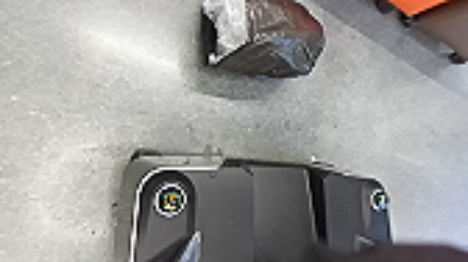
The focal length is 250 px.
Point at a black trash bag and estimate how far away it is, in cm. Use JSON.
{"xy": [271, 48], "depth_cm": 61.8}
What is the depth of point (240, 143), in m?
0.833
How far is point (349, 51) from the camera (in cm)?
109.8
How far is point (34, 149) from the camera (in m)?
0.611
